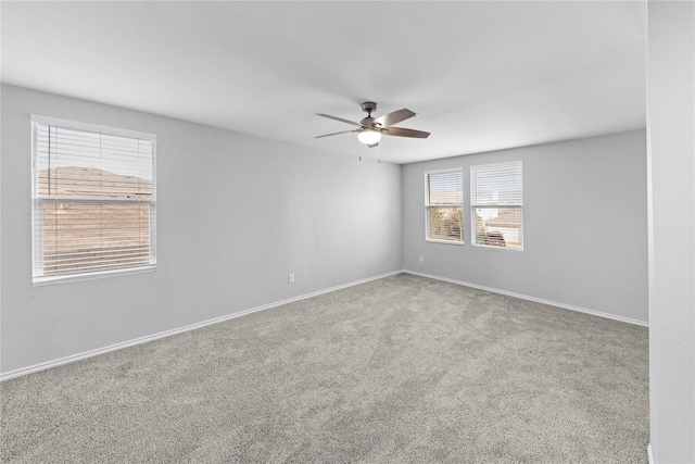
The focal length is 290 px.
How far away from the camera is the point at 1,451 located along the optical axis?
171 centimetres

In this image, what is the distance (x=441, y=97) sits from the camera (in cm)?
266

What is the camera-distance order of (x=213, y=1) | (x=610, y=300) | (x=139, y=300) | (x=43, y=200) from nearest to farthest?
(x=213, y=1) → (x=43, y=200) → (x=139, y=300) → (x=610, y=300)

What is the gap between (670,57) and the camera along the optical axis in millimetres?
1223

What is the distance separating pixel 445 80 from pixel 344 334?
269 centimetres

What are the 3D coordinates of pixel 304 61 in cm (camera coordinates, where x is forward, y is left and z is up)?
(204, 30, 118)

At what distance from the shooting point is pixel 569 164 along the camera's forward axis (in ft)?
13.6

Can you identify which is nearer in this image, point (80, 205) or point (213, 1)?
point (213, 1)

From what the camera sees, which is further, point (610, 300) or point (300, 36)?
point (610, 300)

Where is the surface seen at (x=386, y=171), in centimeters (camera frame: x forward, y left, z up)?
(605, -79, 125)

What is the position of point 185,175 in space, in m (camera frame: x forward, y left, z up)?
(3.41, 1.88, 0.65)

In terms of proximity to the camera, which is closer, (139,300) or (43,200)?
(43,200)

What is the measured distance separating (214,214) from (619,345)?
4.72m

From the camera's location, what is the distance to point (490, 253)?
5.03m

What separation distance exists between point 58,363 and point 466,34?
4.18m

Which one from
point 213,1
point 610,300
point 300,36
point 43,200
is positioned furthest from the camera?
point 610,300

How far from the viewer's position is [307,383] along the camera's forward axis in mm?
2400

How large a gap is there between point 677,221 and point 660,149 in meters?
0.31

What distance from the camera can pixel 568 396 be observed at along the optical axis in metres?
2.21

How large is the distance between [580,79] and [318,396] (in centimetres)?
317

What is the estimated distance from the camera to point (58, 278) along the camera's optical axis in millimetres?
2672

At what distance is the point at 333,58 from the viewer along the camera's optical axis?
200 cm

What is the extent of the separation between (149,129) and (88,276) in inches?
62.9
